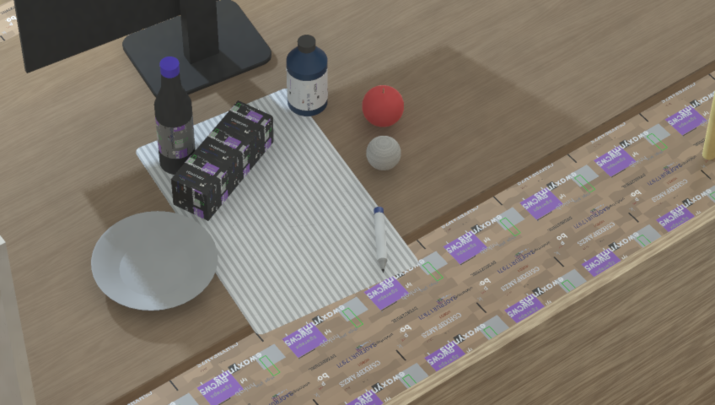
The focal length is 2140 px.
I'd like to know the distance between the bottle located at (307, 78) and the marker located at (380, 237). I need it in centimeters.
=> 31
I'd like to know the distance between point (146, 175) and the ball located at (383, 153). I need it in centimeters.
=> 39
I'd like to know the distance between point (318, 60) and the plate located at (154, 261). I need it in centimeters.
=> 43
I'd like to know the distance between point (445, 359) and point (244, 37). I need it in centimeters.
=> 87
I'd like to know the distance between point (507, 130) and point (257, 221). I need it in centimeters.
=> 45
At what distance from the camera does the bottle located at (307, 78) appear, in centimeters?
=> 350
The plate located at (154, 261) is less than 800 centimetres from camera, true? Return a boolean.
=> true
